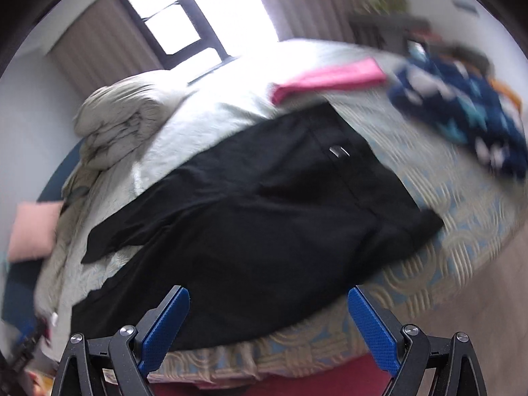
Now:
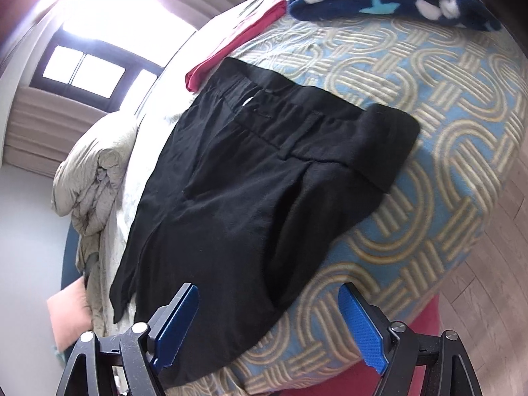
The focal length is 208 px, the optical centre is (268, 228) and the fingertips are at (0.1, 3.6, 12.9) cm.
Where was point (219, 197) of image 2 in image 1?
[297, 208]
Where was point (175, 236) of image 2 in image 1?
[235, 219]
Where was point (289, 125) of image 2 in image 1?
[370, 188]
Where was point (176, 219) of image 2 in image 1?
[242, 205]
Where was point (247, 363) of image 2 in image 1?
[271, 341]
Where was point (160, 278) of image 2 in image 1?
[193, 247]
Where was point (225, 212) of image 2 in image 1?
[304, 222]
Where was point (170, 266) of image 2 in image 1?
[217, 240]
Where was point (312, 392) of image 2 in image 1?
[304, 384]
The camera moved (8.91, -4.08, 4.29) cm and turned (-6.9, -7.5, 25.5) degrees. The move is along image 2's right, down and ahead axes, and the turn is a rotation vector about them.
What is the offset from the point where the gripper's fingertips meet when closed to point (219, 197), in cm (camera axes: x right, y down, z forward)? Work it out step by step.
Same point in image 1: (297, 208)
Lens distortion: small
Without the rotation = (297, 208) rotated by (6.9, 7.5, -25.5) degrees = (308, 165)
Shift in x = 308 - 219 = 89 px
Pixels from centre = 308 - 268 = 40 px
Depth = (focal length · move right - pixels from centre · move ahead) / shift = (208 · 8.91 - 40 · 4.29) / 89 = (1853.28 - 171.6) / 89 = 1681.68 / 89 = 18.9 cm
Right of the camera ≈ -4.6 cm
Down from the camera ≈ -2.9 cm
From the fingertips = (right, down, depth) - fingertips = (-4.6, -2.9, 18.9) - (0.1, 3.6, 12.9) = (-4.7, -6.5, 6.0) cm
Would closing now pinch that exact spot? no
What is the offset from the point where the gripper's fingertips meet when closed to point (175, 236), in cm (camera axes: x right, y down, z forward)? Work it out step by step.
Same point in image 1: (235, 219)
Lens distortion: too large to triangulate
Depth ≈ 22.3 cm
Right of the camera ≈ -10.7 cm
Down from the camera ≈ 1.0 cm
From the fingertips = (right, down, depth) - fingertips = (-10.7, 1.0, 22.3) - (0.1, 3.6, 12.9) = (-10.8, -2.6, 9.4) cm
Would closing now pinch that exact spot? no
